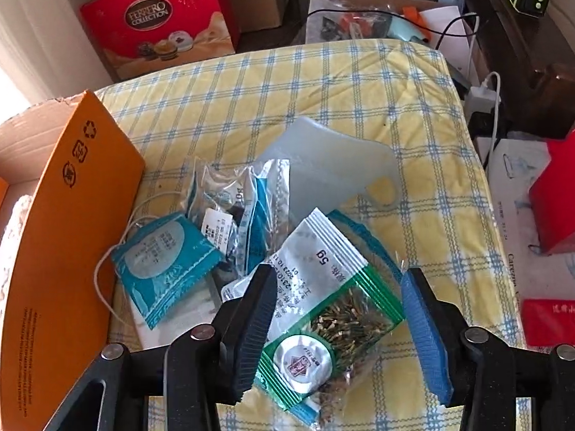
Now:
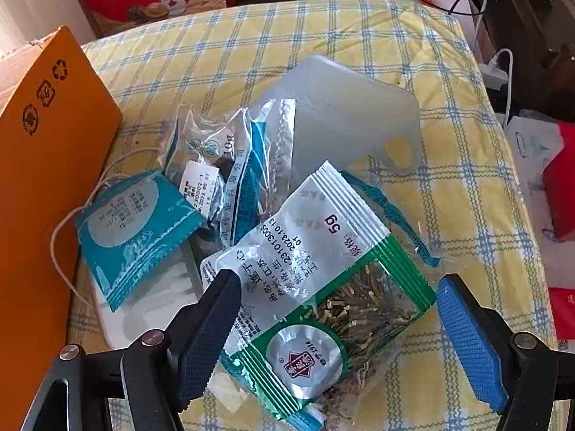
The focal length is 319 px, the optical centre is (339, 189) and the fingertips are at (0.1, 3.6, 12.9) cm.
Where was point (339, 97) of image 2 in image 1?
[325, 156]
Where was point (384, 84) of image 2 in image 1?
[364, 139]
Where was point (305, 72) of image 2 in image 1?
[297, 133]
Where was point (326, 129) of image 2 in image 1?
[316, 182]
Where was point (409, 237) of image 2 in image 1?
[387, 265]
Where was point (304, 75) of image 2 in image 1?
[296, 136]
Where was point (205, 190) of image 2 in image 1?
[222, 233]
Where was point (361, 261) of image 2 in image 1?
[345, 285]
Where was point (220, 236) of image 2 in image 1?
[235, 268]
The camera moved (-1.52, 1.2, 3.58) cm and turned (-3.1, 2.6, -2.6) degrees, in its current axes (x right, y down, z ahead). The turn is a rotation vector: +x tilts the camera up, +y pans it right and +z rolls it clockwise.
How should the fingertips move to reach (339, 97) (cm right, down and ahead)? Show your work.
In image 1: (325, 156)
Lens distortion: small
With the camera's turn undone = (325, 156) rotated by (3.1, -2.6, 2.6) degrees = (312, 137)
Shift in y = 137 - 97 = 40 px
Pixels from centre = 137 - 189 = -52 px
Depth = (focal length · move down - pixels from centre · move ahead) / shift = (319 · 1.2 - (-52) · 3.58) / 40 = (382.8 - (-186.16)) / 40 = 568.96 / 40 = 14.2 cm
Right of the camera = (x - centre x) · depth / focal length = (339 - 339) · 14.2 / 319 = 0.0 cm
Down from the camera = (y - centre y) · depth / focal length = (97 - 189) · 14.2 / 319 = -4.1 cm
From the fingertips = (right, down, depth) - fingertips = (0.0, -4.1, 14.2) - (0.1, 3.6, 12.9) = (-0.1, -7.7, 1.3) cm
Between the fingers? no
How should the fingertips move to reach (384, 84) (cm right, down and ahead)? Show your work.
In image 1: (364, 139)
Lens distortion: too large to triangulate
Depth by eye ≈ 14.2 cm
Right of the camera ≈ 2.1 cm
Down from the camera ≈ -4.9 cm
From the fingertips = (right, down, depth) - fingertips = (2.1, -4.9, 14.2) - (0.1, 3.6, 12.9) = (2.0, -8.5, 1.3) cm
Between the fingers? no
